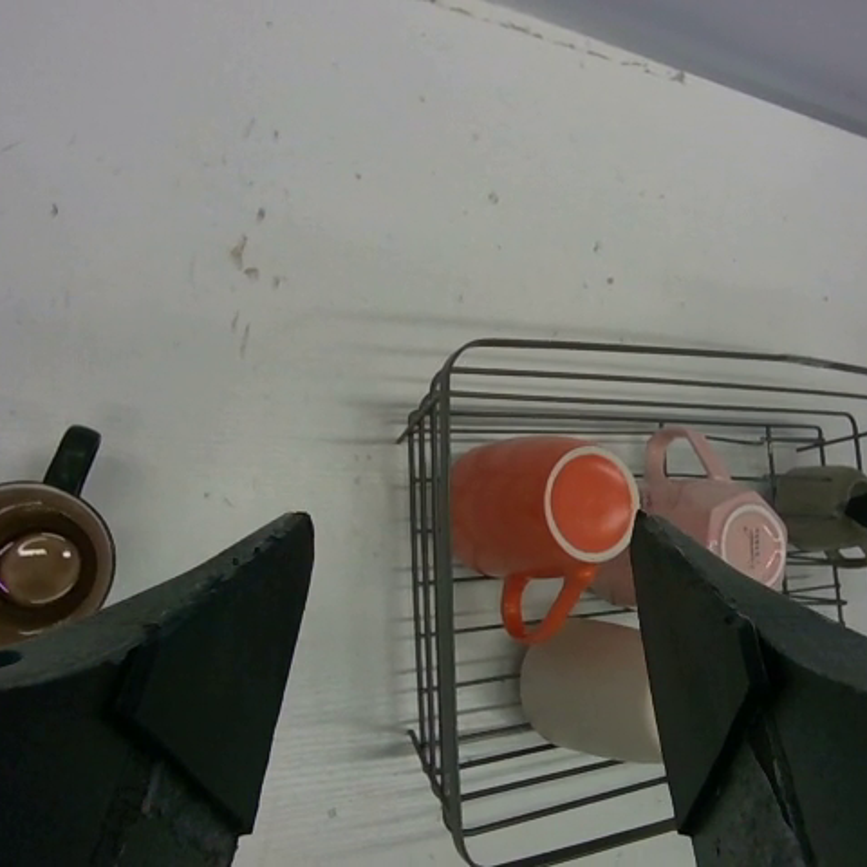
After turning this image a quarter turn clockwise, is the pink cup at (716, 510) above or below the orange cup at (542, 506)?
below

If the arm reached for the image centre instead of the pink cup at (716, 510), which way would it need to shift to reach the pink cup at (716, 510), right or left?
right

